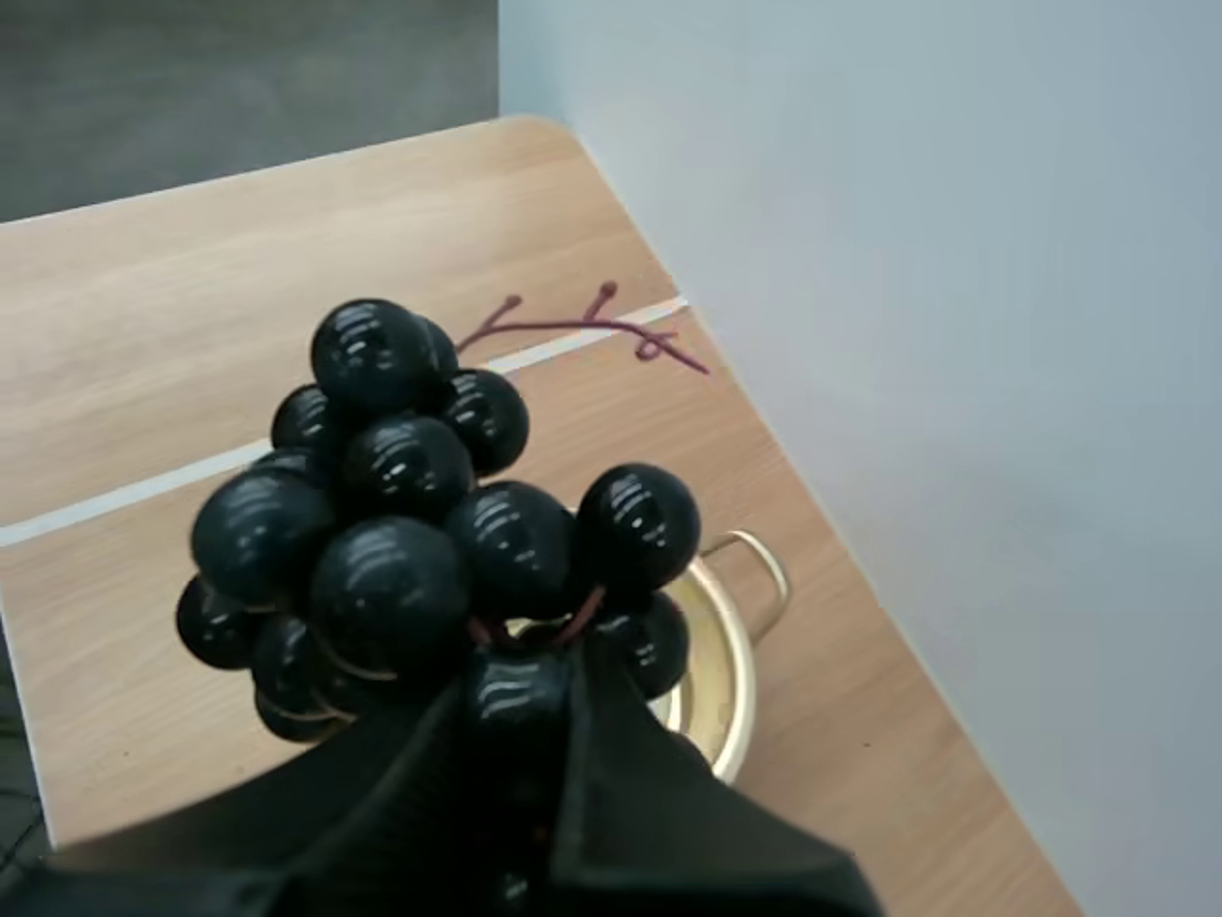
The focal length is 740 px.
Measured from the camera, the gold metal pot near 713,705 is 0.351 m away.
